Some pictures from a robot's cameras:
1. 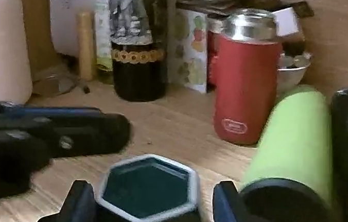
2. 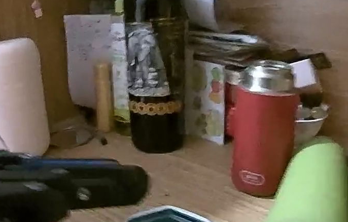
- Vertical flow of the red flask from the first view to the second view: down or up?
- Down
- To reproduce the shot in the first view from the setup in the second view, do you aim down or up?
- Down
